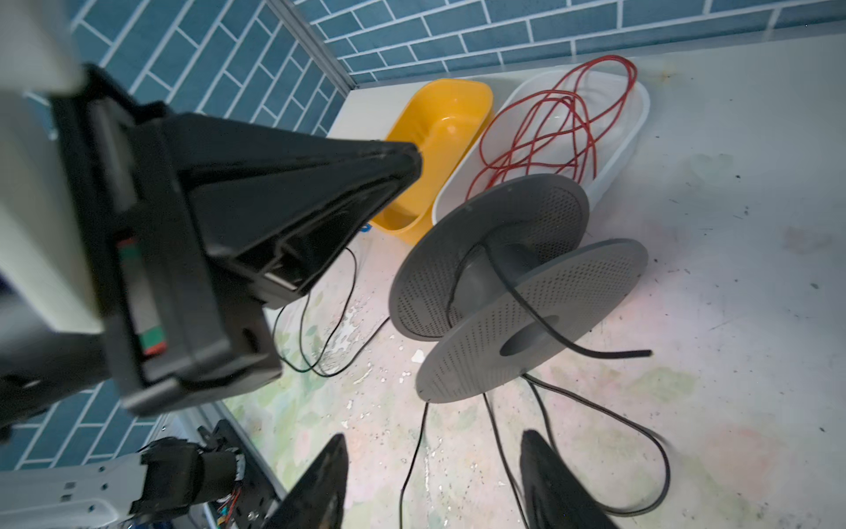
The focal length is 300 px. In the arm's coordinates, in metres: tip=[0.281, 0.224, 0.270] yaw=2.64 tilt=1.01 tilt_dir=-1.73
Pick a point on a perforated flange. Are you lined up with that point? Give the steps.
Perforated flange: pixel (533, 212)
Going straight down, the gripper lands at: (550, 437)
Gap right in the image ≈ 0.036 m (measured parallel to the ground, though from here the point appears left of the landing spot)
Gap up in the image ≈ 0.145 m
Image right, in the arm's axes = (cos(yaw), sin(yaw)) = (cos(2.64), sin(2.64)) = (-0.877, 0.481)
Image up, in the arm's axes = (-sin(yaw), cos(yaw)) = (-0.481, -0.877)
Move = gap right × image right + gap up × image up = 0.036 × (-0.877, 0.481) + 0.145 × (-0.481, -0.877) = (-0.101, -0.110) m
Goal = tip + move = (0.281, 0.224) + (-0.101, -0.110) = (0.180, 0.114) m
Length of the move = √((-0.101)² + (-0.110)²) = 0.149 m
Lined up (within 0.02 m)? 0.149 ≥ 0.02, so no
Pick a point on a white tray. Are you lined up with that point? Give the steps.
White tray: pixel (600, 87)
Going straight down, the gripper lands at: (550, 437)
Gap right in the image ≈ 0.124 m
Gap up in the image ≈ 0.331 m
Image right, in the arm's axes = (cos(yaw), sin(yaw)) = (cos(2.64), sin(2.64)) = (-0.877, 0.481)
Image up, in the arm's axes = (-sin(yaw), cos(yaw)) = (-0.481, -0.877)
Move = gap right × image right + gap up × image up = 0.124 × (-0.877, 0.481) + 0.331 × (-0.481, -0.877) = (-0.268, -0.231) m
Goal = tip + move = (0.281, 0.224) + (-0.268, -0.231) = (0.013, -0.007) m
Length of the move = √((-0.268)² + (-0.231)²) = 0.354 m
Lined up (within 0.02 m)? 0.354 ≥ 0.02, so no
